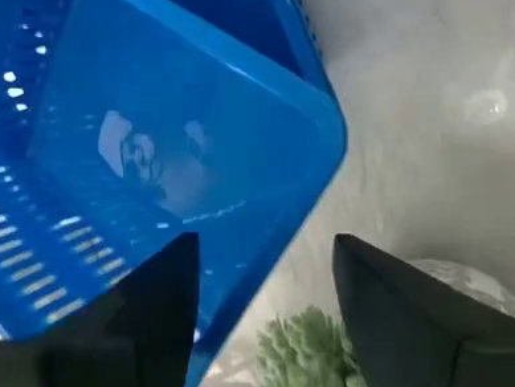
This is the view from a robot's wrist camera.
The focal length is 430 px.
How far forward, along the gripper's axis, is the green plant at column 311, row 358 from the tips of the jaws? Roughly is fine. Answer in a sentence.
The approach depth from the fingertips to the green plant at column 311, row 358 is about 1 in.
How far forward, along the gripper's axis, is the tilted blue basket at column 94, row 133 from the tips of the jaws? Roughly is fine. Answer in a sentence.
The approach depth from the fingertips to the tilted blue basket at column 94, row 133 is about 6 in.
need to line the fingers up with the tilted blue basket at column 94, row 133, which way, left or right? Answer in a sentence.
Relative to the gripper, the tilted blue basket at column 94, row 133 is on the left.
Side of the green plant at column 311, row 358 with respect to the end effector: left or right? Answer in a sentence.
To center on the green plant at column 311, row 358, the arm must translate right.
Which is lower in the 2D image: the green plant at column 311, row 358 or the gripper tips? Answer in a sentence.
The green plant at column 311, row 358 is lower in the 2D image.
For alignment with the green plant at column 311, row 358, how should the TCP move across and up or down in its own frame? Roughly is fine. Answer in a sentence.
Aligning the claw with the green plant at column 311, row 358 in the gripper frame takes 1 in right and 2 in down.
